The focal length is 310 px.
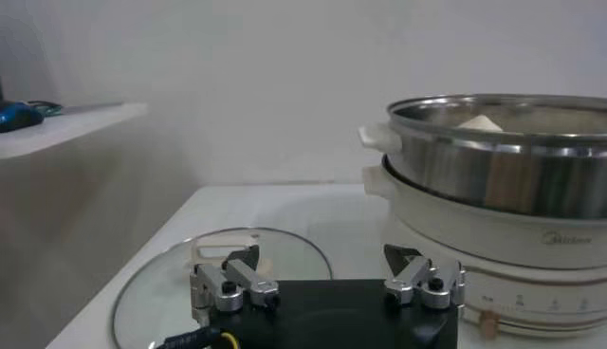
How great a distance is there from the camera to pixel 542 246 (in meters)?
0.278

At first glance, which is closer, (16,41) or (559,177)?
(559,177)

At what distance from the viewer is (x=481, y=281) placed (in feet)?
1.025

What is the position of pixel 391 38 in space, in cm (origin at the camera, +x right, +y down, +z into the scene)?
(17.4, -28.6, 63.8)

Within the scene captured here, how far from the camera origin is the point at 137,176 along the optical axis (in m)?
0.776

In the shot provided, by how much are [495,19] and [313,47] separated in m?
0.368

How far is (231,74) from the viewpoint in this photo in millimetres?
678

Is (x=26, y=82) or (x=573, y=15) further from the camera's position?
(x=26, y=82)

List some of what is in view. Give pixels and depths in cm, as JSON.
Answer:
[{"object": "cover", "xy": [161, 296], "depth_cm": 40.6}, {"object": "steamer", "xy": [494, 179], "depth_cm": 27.5}]

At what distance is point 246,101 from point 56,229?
0.646 meters

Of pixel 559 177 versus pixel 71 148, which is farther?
pixel 71 148

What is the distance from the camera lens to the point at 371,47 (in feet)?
2.121

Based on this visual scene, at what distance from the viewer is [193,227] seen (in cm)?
57.9

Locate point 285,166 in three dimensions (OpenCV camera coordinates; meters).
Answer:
(-0.051, -0.026, 0.748)

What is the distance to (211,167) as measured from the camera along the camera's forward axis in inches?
29.79

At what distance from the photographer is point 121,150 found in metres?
0.753

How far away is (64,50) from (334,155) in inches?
25.24

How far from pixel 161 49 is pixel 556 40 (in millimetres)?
819
